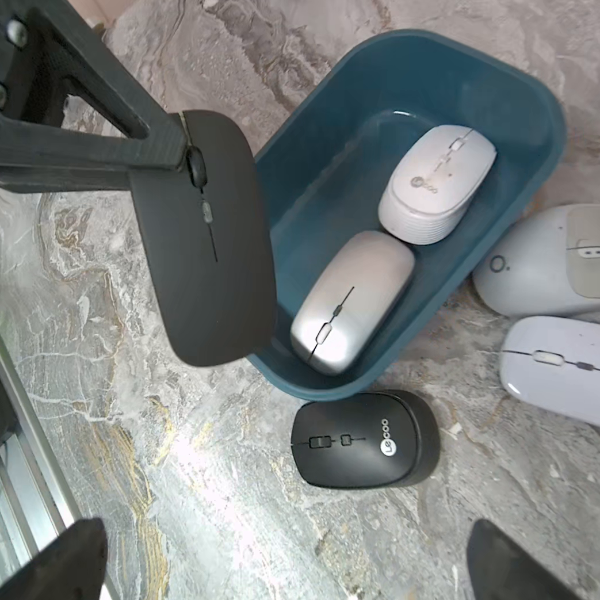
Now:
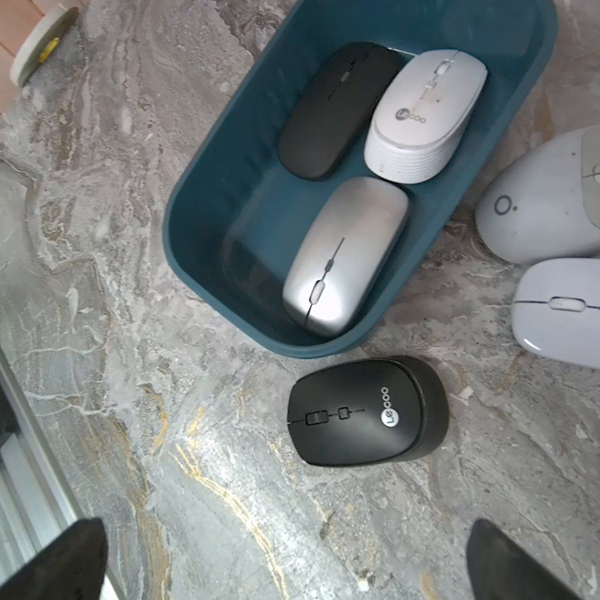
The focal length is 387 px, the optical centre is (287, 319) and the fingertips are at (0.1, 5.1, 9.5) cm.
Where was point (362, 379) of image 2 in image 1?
[364, 409]
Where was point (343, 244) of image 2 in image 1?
[352, 292]
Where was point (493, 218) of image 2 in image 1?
[488, 274]
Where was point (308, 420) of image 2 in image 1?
[311, 444]
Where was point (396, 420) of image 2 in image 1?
[394, 450]
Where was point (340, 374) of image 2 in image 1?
[344, 404]
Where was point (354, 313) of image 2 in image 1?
[356, 357]
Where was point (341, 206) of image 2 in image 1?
[354, 256]
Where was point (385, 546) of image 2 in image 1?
[375, 564]
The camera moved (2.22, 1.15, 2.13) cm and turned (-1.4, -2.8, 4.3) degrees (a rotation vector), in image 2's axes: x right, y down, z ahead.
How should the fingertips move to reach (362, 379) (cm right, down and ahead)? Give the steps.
Same point in image 1: (364, 409)
Lens distortion: small
With the camera's turn undone = (364, 409) rotated by (1.4, 2.8, -4.3) degrees = (390, 393)
Disparity in x = 390 - 362 = 28 px
Pixels from centre = 390 - 287 = 103 px
Depth = (focal length * move right - pixels from centre * move ahead) / disparity = (387 * 2.22 - 103 * 2.13) / 28 = (859.14 - 219.39) / 28 = 639.75 / 28 = 22.8 cm
Right of the camera ≈ 4.4 cm
Down from the camera ≈ 3.3 cm
Offset = (right, down, depth) - fingertips = (4.4, 3.3, 22.8) - (0.1, 5.1, 9.5) = (4.3, -1.8, 13.3) cm
Between the fingers? no
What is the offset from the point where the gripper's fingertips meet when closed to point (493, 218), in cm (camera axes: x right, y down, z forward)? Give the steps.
Same point in image 1: (488, 274)
Lens distortion: small, but non-square pixels can throw off triangulation
Depth by eye ≈ 23.9 cm
Right of the camera ≈ 12.8 cm
Down from the camera ≈ -5.8 cm
Offset = (right, down, depth) - fingertips = (12.8, -5.8, 23.9) - (0.1, 5.1, 9.5) = (12.7, -10.9, 14.4) cm
Between the fingers? no
